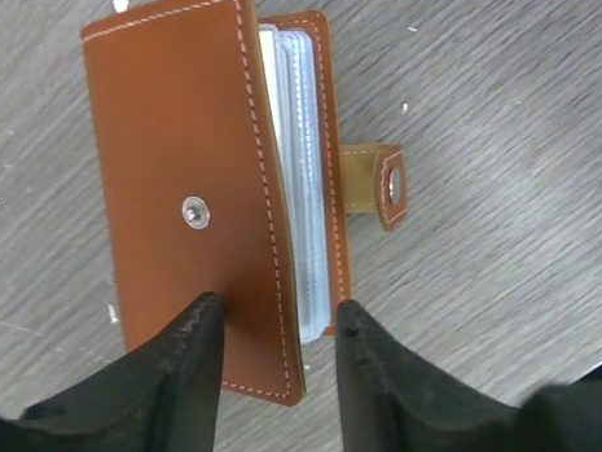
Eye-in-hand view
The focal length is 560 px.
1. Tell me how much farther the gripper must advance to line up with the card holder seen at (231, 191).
0.6 in
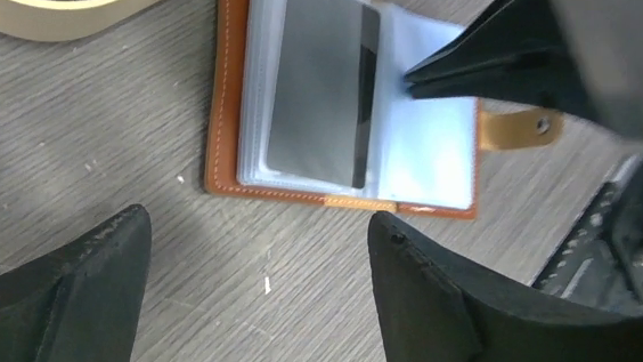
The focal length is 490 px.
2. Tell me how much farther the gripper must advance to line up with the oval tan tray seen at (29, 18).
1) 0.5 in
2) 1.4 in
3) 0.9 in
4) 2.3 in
2
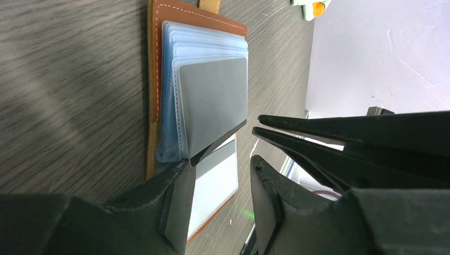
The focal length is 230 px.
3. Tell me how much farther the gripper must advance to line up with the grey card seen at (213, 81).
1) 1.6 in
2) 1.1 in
2
